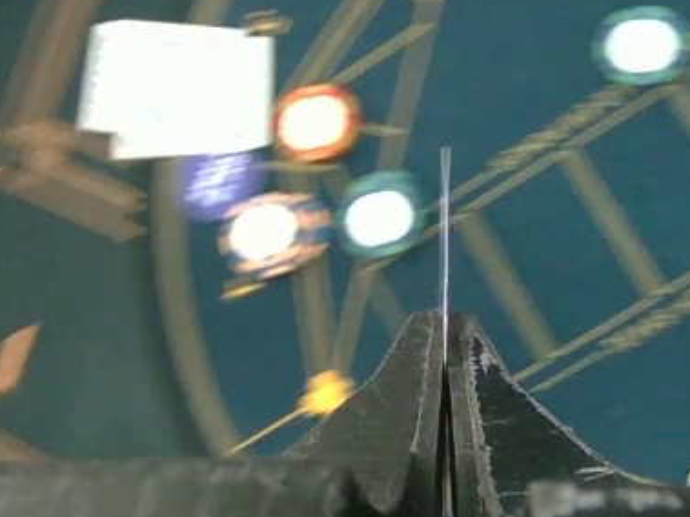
Q: camera to pixel column 578, row 102 distance pls
Report lengths in centimeters.
A: 39.7
Q: Is pixel column 583, row 104 in front of pixel column 186, row 364, as seen from the camera? Write 1 for yes and 0 for no.
A: 1
Q: What is the Euclidean distance between pixel column 583, row 104 and pixel column 124, row 11 (centimeters)?
A: 27.7
Q: Please tell me the depth of pixel column 124, row 11 as seen from the camera. Report lengths in centimeters.
A: 48.7
Q: Depth to pixel column 253, row 261, please. Report lengths in centimeters.
A: 43.5
Q: How far away does pixel column 33, row 361 sit from the point where this was shot (centimeters)?
A: 50.1
